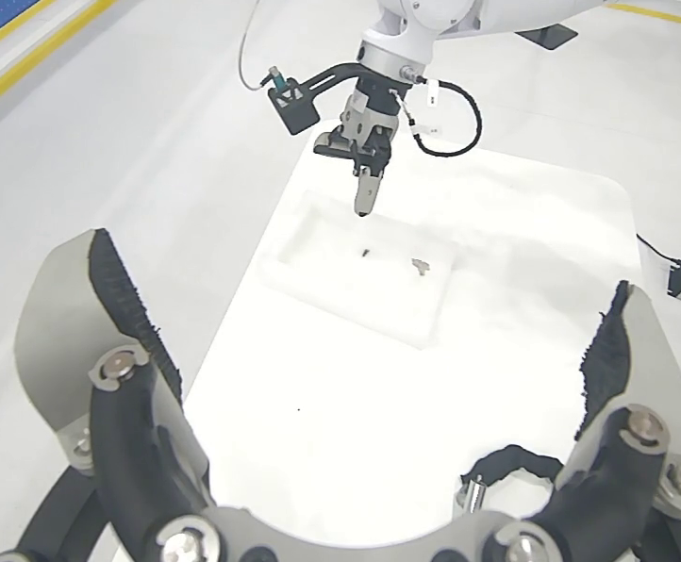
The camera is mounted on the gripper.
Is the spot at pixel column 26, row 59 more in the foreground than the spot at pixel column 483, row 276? No
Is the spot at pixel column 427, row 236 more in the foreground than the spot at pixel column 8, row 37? Yes
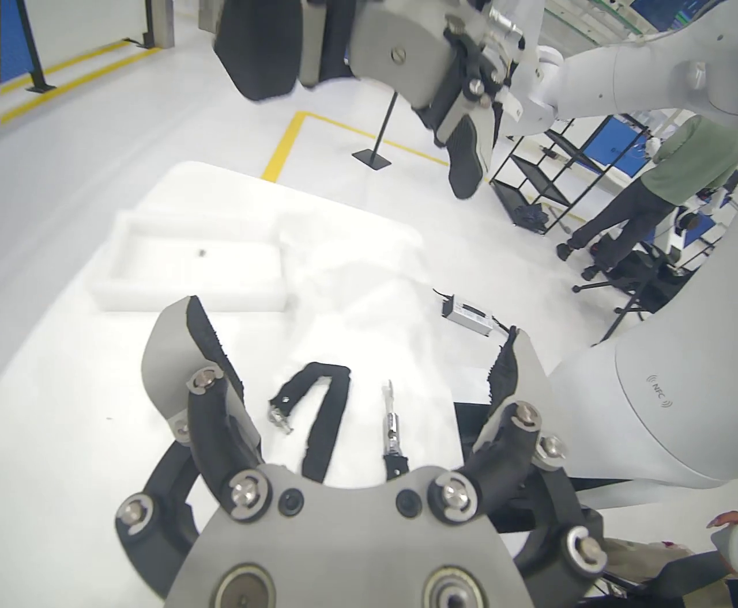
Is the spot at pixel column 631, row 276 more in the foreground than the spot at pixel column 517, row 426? No
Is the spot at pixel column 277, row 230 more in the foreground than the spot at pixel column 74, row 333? No
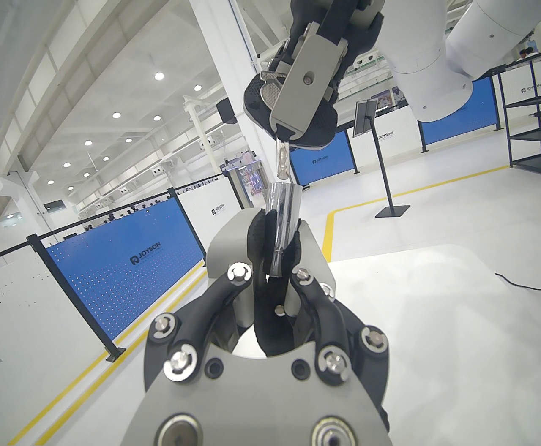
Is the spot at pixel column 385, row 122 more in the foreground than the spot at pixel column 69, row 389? No
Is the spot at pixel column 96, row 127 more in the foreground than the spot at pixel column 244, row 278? No
